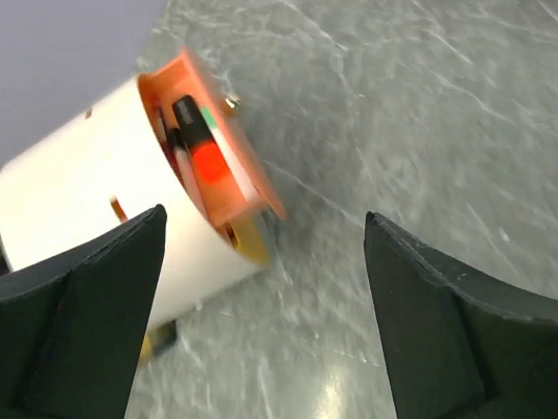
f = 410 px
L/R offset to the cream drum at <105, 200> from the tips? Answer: 14.0 centimetres left
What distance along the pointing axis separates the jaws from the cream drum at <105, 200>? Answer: about 11.1 centimetres
